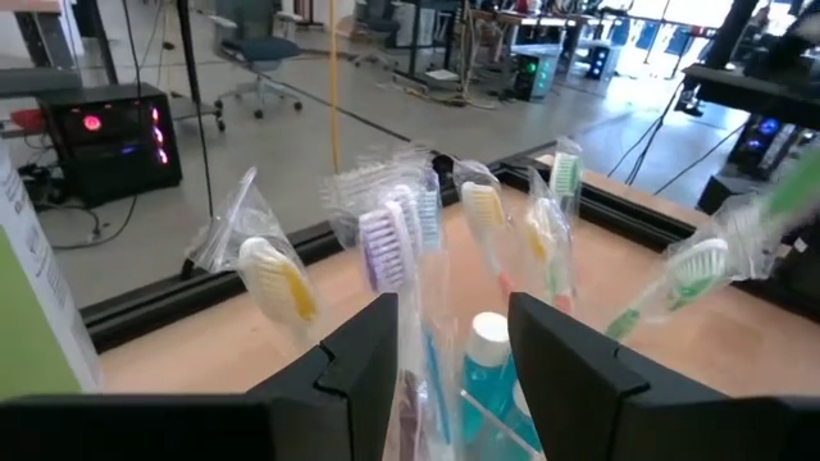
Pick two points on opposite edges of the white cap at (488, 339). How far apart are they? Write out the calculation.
Real size ≈ 2.8 cm
Opposite edges: (488, 313), (488, 366)
Size in pixels = 366 − 313 = 53 px
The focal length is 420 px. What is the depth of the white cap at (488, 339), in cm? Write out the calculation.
Depth = focal length × real size ÷ size in pixels = 420 × 2.8 ÷ 53 = 22.2 cm
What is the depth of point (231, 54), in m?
3.08
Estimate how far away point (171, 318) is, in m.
0.32
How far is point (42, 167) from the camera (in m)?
2.00
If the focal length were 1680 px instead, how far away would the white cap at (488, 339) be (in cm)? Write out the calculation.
Depth = focal length × real size ÷ size in pixels = 1680 × 2.8 ÷ 53 = 88.8 cm
